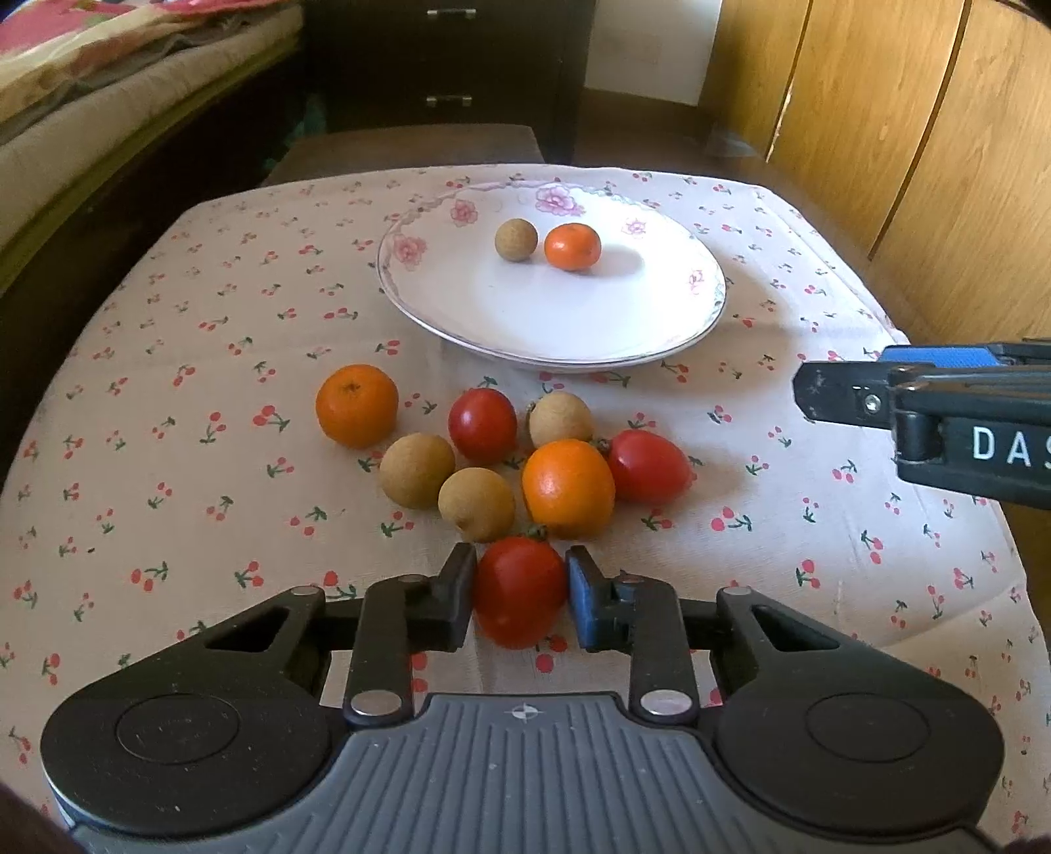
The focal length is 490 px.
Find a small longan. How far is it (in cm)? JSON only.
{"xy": [516, 239], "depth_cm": 26.7}
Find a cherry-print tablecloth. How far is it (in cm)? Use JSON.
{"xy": [196, 342], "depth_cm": 22.8}
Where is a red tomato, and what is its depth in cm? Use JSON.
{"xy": [518, 591], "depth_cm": 13.4}
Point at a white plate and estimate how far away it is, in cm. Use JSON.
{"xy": [552, 328], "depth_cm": 24.5}
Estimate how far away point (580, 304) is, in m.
0.26
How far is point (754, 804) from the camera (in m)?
0.04
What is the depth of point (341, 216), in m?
0.32
